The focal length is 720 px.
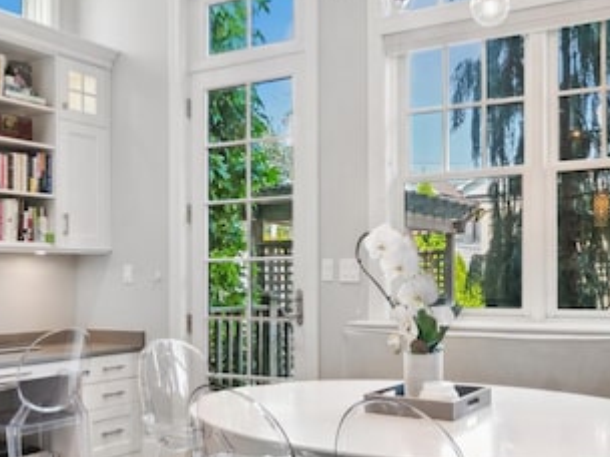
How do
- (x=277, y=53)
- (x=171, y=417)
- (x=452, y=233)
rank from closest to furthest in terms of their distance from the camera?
(x=171, y=417)
(x=452, y=233)
(x=277, y=53)

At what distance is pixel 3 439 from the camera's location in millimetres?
3979

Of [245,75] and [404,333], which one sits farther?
[245,75]

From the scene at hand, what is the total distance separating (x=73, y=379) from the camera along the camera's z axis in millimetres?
3781

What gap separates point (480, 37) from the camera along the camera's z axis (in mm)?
3322

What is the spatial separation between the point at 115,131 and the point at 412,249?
298cm

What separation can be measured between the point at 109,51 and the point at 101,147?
57cm

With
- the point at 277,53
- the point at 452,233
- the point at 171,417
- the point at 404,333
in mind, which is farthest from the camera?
the point at 277,53

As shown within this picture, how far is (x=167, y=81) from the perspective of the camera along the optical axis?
4488mm

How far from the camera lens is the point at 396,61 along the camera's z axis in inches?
143

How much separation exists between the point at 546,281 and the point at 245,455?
1.59 meters

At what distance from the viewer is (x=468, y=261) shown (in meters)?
3.36

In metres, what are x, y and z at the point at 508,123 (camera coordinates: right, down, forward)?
(0.94, -0.49, 3.28)

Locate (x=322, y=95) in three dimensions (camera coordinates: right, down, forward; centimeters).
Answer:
(10, -68, 381)

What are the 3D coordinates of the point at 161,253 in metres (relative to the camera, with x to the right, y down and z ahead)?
(-0.82, 0.16, 4.43)

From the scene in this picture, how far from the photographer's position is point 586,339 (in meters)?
2.65

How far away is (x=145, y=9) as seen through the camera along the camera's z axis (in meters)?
4.65

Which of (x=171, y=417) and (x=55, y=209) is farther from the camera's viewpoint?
(x=55, y=209)

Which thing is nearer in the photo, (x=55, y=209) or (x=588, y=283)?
(x=588, y=283)

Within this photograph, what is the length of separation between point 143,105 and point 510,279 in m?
2.50

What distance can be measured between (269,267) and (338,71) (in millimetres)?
1117

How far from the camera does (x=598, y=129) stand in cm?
303

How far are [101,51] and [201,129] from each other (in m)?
0.78
